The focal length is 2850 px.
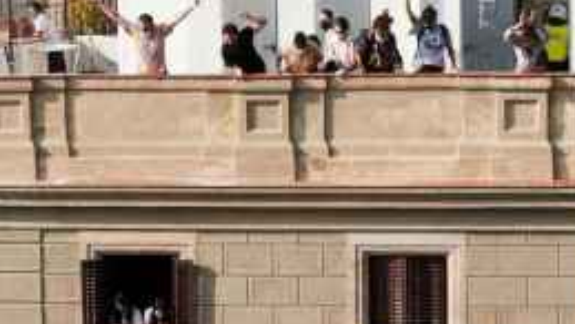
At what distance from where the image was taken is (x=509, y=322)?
101 feet

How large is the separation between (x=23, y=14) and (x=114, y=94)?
31902 millimetres

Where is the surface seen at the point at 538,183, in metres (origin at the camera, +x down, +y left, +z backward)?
(0.22, -2.67, -30.44)

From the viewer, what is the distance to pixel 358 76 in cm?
3079

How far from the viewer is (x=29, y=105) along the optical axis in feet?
102

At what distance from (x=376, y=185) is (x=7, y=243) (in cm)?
408

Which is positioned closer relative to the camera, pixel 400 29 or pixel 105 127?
pixel 105 127

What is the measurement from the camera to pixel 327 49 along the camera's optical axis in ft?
113

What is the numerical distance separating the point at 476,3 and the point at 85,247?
8.64 m

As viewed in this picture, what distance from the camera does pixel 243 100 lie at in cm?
3091

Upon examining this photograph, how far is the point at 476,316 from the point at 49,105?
518 cm

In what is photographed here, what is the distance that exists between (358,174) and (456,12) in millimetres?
7217

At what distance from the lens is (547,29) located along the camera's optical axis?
37.0 m

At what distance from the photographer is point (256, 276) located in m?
30.9

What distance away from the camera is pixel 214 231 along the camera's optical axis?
101ft

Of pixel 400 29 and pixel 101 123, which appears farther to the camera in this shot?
pixel 400 29

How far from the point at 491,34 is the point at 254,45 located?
412 centimetres

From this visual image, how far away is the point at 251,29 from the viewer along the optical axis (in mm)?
33632

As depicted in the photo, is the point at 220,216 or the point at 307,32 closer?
the point at 220,216

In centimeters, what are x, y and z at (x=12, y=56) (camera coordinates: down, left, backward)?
(-149, 389, -4028)

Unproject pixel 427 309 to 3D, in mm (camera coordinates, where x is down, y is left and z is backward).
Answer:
(1596, -1513, -30898)
